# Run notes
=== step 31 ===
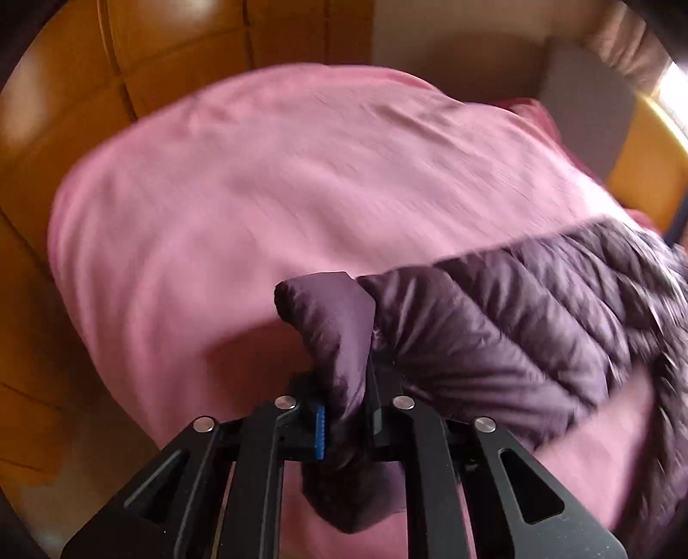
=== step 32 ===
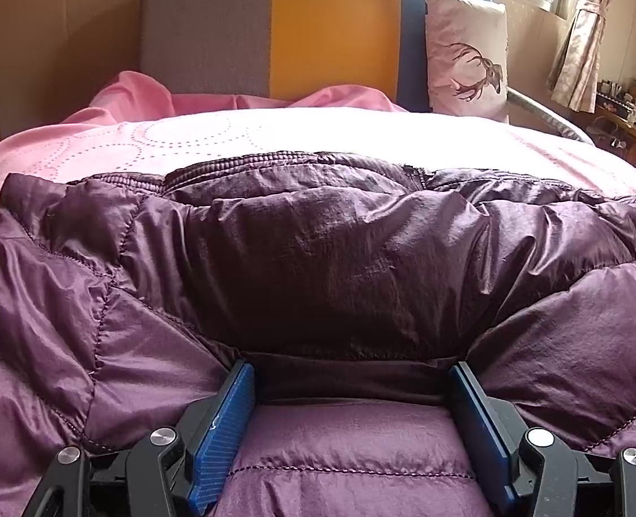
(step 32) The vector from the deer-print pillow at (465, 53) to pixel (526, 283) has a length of 39.4 in.
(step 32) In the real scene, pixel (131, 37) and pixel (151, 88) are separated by 12.7 in, point to point.
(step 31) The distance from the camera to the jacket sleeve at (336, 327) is 3.7 in.
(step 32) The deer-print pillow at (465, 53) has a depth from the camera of 32.6 in.
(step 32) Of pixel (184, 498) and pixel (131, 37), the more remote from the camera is pixel (131, 37).
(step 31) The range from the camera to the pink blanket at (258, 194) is 7.7 in.
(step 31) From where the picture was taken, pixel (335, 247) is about 6.6 in away.
